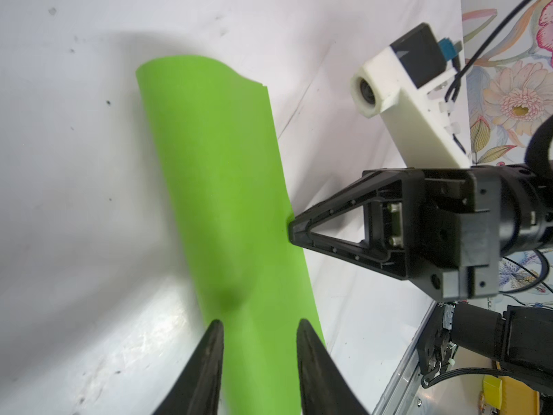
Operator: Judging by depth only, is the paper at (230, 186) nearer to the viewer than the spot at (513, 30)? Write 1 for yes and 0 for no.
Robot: 1
